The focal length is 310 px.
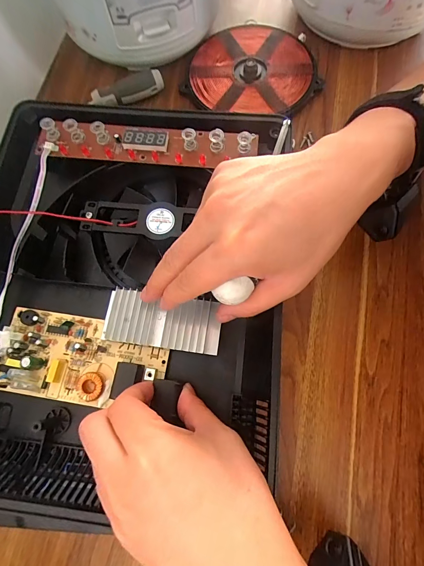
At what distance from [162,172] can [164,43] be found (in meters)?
0.18

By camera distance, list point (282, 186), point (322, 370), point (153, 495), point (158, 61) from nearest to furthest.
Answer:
1. point (153, 495)
2. point (282, 186)
3. point (322, 370)
4. point (158, 61)

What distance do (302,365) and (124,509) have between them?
190 millimetres

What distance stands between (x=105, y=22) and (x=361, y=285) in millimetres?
401

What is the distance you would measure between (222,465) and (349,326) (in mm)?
190

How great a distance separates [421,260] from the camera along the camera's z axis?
31.7cm

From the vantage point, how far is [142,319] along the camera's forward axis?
0.862 ft

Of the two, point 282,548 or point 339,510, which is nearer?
point 282,548

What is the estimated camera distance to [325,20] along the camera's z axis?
0.38 metres

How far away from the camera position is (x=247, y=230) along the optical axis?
0.17m

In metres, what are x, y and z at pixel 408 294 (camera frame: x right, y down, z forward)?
(0.196, 0.012, 0.306)

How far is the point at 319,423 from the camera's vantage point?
0.28 metres

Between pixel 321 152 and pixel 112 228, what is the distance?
0.18 metres

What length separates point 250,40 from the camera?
41.4 cm

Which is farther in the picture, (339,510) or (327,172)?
(339,510)

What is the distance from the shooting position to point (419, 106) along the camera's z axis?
22.6cm

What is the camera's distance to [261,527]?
157 mm

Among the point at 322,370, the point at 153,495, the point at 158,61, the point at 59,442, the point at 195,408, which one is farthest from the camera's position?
the point at 158,61

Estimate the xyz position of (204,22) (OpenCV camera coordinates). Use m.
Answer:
(-0.009, -0.325, 0.383)

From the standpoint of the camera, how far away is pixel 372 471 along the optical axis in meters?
0.27

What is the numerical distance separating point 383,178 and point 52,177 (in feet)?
1.01

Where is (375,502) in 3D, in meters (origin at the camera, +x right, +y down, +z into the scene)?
(0.137, 0.184, 0.258)

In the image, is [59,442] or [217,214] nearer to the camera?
[217,214]
